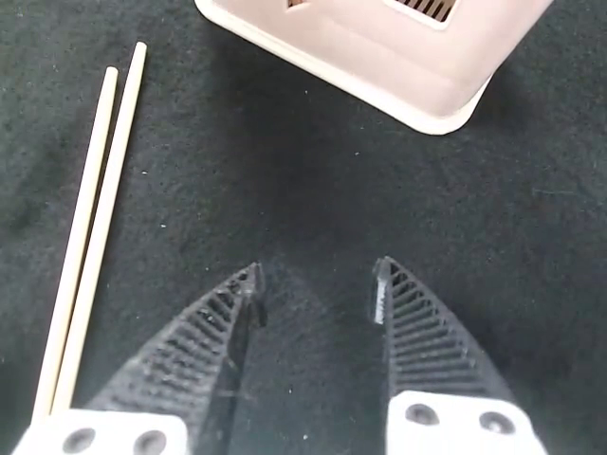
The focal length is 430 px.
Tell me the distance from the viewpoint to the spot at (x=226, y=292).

I'd estimate 121 millimeters.

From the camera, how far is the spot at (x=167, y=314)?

Estimated at 167 millimeters.

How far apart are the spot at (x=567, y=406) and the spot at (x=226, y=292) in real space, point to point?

I get 137 millimeters.

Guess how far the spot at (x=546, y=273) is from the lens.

Depth: 175 millimeters.

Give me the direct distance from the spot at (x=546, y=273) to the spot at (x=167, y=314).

Around 152 millimeters, point to point.

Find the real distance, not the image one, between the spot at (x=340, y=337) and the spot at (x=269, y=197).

Approximately 63 millimeters.

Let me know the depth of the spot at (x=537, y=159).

Depth: 188 millimeters.

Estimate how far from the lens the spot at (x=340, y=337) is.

I'd say 166 millimeters.

